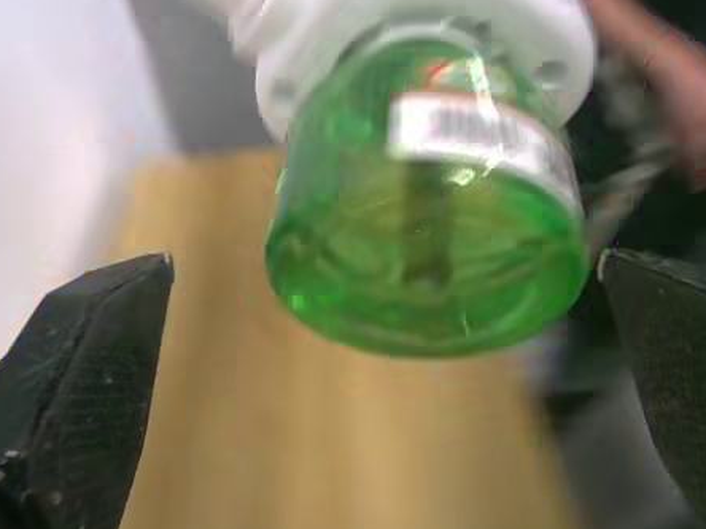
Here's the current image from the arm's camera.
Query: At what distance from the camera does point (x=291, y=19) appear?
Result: 4.1 inches from the camera.
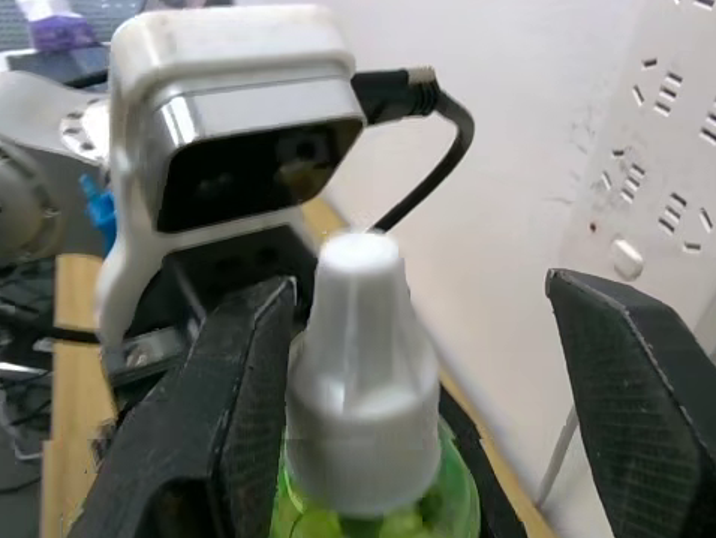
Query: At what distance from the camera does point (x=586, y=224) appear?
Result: 11.2 inches from the camera.
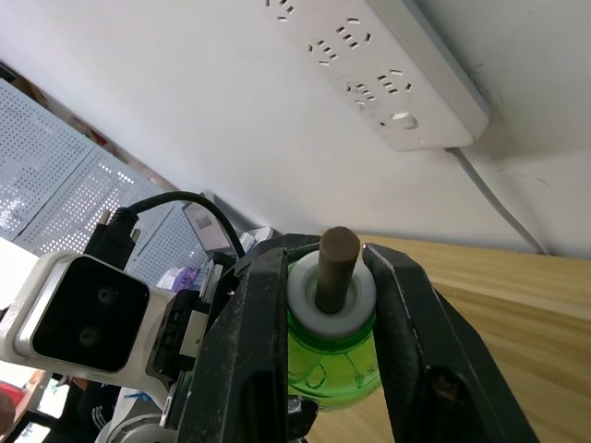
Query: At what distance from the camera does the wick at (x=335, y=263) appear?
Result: 2.7 inches from the camera.
